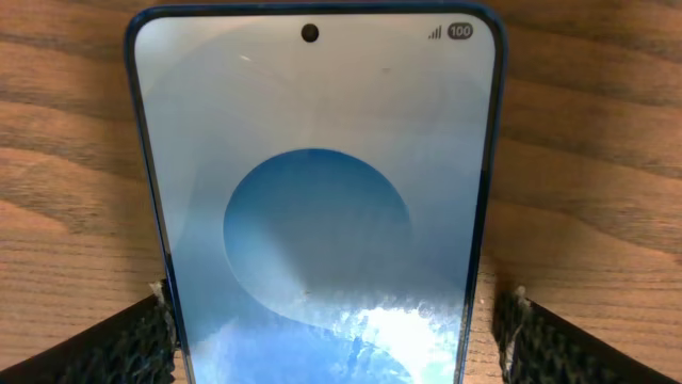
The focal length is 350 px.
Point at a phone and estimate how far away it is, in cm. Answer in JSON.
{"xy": [318, 107], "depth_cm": 7.7}
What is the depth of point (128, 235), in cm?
9.0
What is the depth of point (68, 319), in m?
0.100
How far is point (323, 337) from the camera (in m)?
0.095
